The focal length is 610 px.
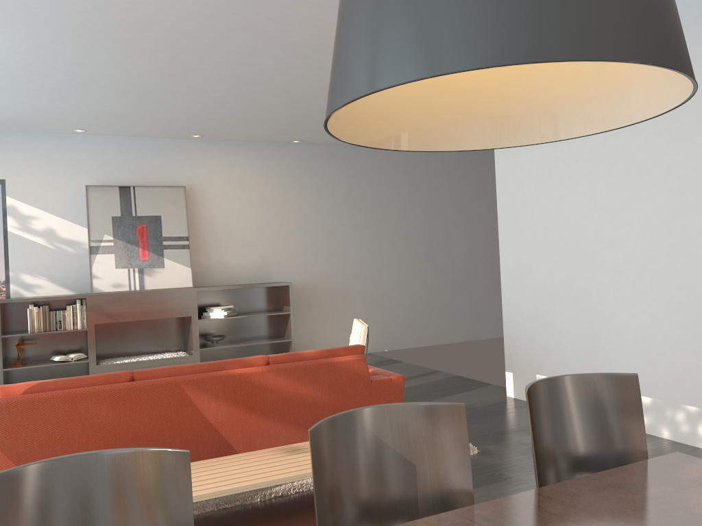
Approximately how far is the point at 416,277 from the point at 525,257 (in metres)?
4.03

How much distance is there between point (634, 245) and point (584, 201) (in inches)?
23.7

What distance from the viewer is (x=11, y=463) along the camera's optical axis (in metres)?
3.01

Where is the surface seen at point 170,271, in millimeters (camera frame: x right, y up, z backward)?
(-2287, -176, -7696)

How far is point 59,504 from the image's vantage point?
4.50 feet

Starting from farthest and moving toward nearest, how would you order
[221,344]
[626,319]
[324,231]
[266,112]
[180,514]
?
[324,231], [221,344], [266,112], [626,319], [180,514]

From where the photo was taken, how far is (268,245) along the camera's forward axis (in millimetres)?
8599

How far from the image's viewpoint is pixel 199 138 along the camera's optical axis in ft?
26.6

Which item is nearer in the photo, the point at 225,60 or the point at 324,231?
the point at 225,60

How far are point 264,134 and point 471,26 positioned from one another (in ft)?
24.9

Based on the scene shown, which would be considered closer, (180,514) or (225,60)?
(180,514)

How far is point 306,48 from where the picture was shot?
16.3ft

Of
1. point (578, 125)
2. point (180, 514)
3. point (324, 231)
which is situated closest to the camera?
point (578, 125)

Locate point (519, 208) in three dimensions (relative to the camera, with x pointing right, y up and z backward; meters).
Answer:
(1.58, 0.46, -5.70)

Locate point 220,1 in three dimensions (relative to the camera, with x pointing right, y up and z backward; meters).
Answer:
(-0.86, 1.69, -4.01)

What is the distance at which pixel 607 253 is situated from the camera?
4797 mm

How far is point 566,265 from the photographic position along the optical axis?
5195mm

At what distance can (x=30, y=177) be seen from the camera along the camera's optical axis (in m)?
7.35

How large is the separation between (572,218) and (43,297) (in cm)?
559

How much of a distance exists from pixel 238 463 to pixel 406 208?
6.82 meters

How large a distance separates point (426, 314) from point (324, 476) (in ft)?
27.0

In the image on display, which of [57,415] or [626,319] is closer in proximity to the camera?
[57,415]

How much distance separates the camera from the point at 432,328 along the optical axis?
9730 millimetres
